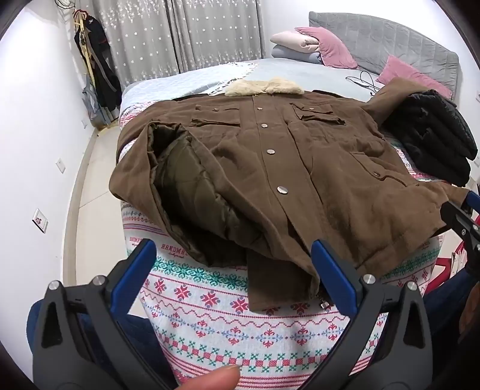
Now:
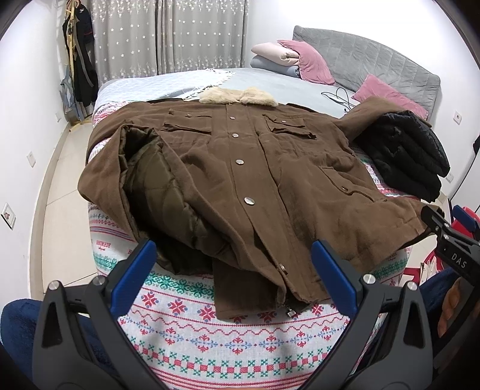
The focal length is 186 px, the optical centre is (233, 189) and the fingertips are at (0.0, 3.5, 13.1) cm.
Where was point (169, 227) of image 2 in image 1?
[201, 219]
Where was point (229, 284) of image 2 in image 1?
[263, 275]
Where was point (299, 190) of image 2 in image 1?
[332, 177]
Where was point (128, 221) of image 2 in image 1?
[161, 216]
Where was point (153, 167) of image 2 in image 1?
[183, 161]
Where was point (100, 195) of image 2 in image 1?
[131, 192]
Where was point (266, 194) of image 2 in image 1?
[299, 183]
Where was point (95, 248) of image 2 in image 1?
[128, 244]
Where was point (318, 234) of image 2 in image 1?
[352, 222]
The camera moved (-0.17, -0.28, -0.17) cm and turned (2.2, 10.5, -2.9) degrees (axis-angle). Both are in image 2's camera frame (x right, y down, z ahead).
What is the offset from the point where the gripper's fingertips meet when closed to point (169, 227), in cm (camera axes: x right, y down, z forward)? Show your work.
In image 1: (201, 219)
Lens distortion: small
With the camera's turn undone = (201, 219) rotated by (-2.2, -10.5, 2.9) degrees = (162, 225)
Shift in x = 162 − 169 = -7 px, too small to triangulate
Estimated depth ≈ 15.1 cm
Right of the camera ≈ -5.5 cm
Down from the camera ≈ 3.2 cm
From the fingertips = (right, down, depth) − fingertips = (-5.5, 3.2, 15.1) − (0.0, 3.5, 13.1) = (-5.5, -0.3, 2.0) cm
Is that point where the fingertips would close? no
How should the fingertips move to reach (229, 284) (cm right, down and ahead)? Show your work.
In image 1: (263, 275)
Lens distortion: small
With the camera's turn undone = (263, 275) rotated by (-2.2, -10.5, 2.9) degrees = (224, 283)
Shift in x = 224 − 229 = -5 px, too small to triangulate
Estimated depth ≈ 15.5 cm
Right of the camera ≈ -0.3 cm
Down from the camera ≈ 8.7 cm
From the fingertips = (right, down, depth) − fingertips = (-0.3, 8.7, 15.5) − (0.0, 3.5, 13.1) = (-0.3, 5.2, 2.4) cm
Is that point where the fingertips would close? no
